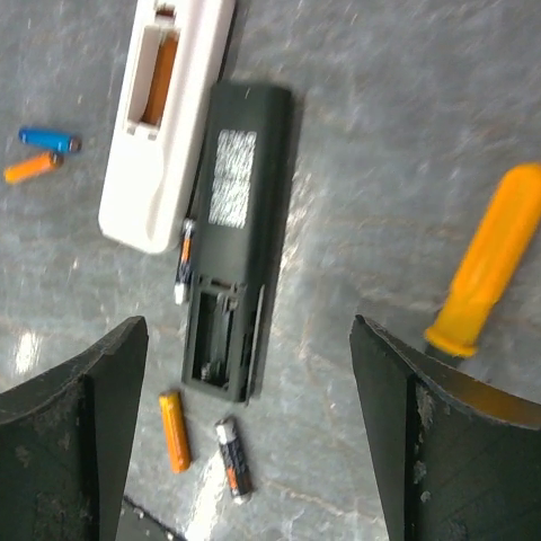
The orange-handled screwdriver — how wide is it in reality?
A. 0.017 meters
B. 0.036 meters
A
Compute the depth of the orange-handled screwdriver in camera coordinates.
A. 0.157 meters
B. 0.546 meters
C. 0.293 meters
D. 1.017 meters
A
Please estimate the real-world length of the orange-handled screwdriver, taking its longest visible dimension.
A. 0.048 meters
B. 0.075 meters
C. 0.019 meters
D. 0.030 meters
B
